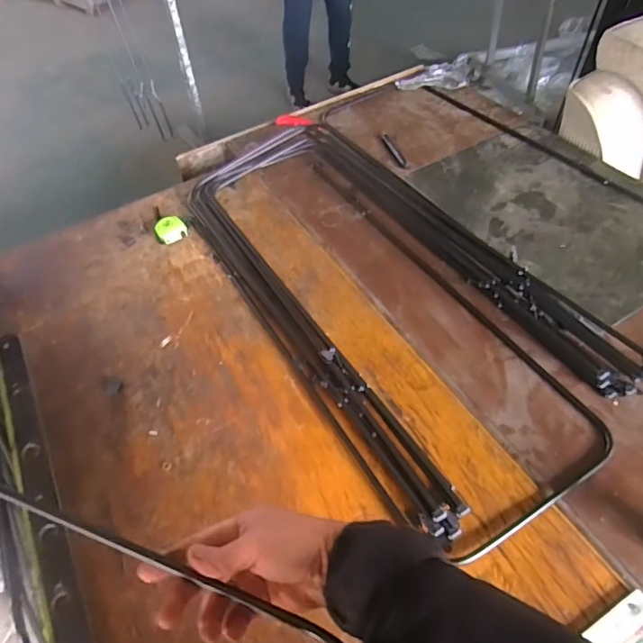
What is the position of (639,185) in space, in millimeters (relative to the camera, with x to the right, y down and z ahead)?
(761, -324, 1236)

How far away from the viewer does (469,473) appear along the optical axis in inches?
28.99

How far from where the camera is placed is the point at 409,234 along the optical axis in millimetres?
1069

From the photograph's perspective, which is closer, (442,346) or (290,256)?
(442,346)

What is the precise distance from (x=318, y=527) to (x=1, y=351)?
78.3 cm

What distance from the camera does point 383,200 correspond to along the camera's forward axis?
1.140 metres

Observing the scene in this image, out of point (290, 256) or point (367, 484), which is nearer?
point (367, 484)

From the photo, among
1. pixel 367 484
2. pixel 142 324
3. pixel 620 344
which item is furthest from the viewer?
pixel 142 324

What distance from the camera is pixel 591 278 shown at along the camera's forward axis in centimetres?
96.8

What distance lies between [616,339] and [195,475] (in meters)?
0.704

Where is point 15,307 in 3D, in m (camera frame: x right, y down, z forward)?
(-0.620, -0.028, 1.048)

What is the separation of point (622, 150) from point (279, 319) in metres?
0.962

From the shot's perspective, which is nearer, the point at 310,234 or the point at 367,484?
the point at 367,484

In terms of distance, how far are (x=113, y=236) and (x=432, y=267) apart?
0.698 m

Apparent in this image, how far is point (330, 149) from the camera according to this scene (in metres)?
1.200

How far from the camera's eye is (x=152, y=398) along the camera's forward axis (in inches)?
34.38

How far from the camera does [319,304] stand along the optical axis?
0.970 metres

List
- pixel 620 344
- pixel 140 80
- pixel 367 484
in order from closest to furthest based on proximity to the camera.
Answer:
pixel 367 484 → pixel 620 344 → pixel 140 80

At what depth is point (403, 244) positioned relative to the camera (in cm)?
105.4

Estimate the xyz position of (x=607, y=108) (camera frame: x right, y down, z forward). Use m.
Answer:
(0.662, -0.493, 1.196)

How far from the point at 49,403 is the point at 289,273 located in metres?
0.487

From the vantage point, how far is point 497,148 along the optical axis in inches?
50.09

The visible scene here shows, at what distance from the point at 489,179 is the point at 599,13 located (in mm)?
1127
